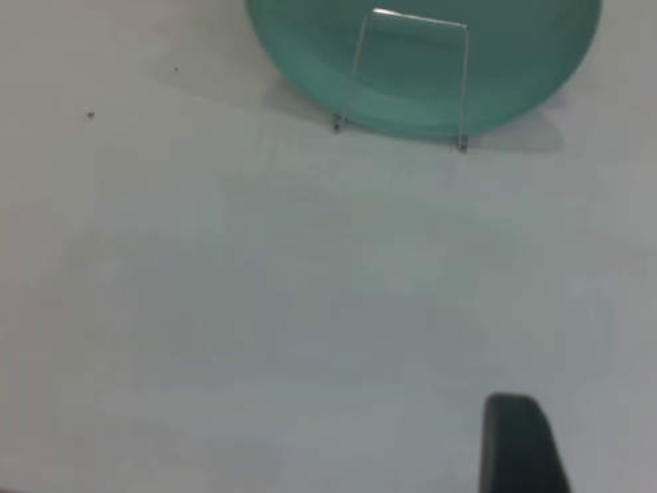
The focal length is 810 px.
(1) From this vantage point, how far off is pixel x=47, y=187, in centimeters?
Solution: ~52.1 centimeters
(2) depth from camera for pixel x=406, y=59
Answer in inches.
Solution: ~20.9 inches
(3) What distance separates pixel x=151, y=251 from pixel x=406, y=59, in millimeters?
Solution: ~205 millimeters
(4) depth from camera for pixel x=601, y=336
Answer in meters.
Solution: ~0.473 meters
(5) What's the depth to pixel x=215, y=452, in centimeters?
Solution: ~43.5 centimeters
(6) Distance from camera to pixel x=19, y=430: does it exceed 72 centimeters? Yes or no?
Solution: no
